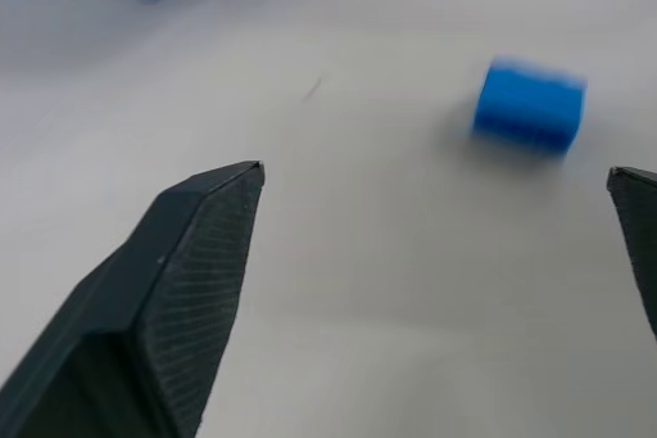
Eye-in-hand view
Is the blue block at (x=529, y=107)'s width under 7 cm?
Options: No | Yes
Yes
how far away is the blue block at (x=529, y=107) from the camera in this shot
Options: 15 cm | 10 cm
15 cm
